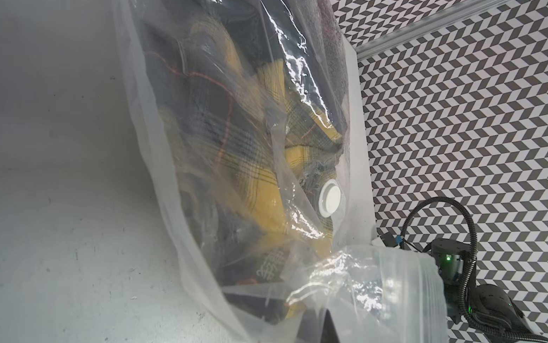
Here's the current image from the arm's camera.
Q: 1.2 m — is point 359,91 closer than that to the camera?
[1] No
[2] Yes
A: [2] Yes
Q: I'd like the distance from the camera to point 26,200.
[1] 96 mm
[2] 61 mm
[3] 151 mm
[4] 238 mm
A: [3] 151 mm
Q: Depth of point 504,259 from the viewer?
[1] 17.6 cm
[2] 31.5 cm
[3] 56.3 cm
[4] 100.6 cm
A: [3] 56.3 cm
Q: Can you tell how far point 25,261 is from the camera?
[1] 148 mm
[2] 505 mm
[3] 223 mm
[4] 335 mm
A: [1] 148 mm
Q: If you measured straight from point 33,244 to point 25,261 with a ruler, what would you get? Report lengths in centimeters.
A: 0.9 cm
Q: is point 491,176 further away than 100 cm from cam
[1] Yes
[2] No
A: [2] No
